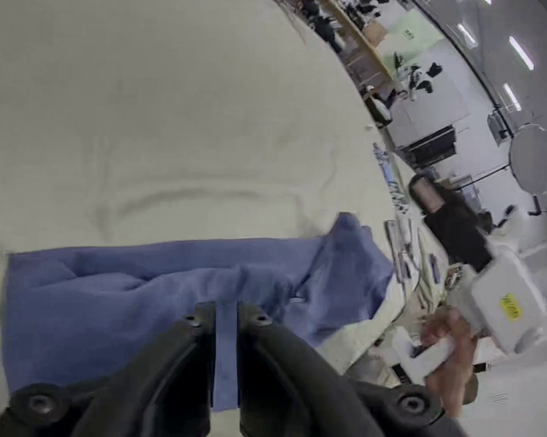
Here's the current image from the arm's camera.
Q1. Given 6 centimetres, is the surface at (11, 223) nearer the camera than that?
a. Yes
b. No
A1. b

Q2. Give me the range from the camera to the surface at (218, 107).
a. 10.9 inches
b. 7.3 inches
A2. a

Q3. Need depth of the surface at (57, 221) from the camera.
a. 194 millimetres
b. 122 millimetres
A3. b

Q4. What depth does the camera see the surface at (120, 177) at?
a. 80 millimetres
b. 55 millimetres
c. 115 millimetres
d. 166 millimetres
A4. d

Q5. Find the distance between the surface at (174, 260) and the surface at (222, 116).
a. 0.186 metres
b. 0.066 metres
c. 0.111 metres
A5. a

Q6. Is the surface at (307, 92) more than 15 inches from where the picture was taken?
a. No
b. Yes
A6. b

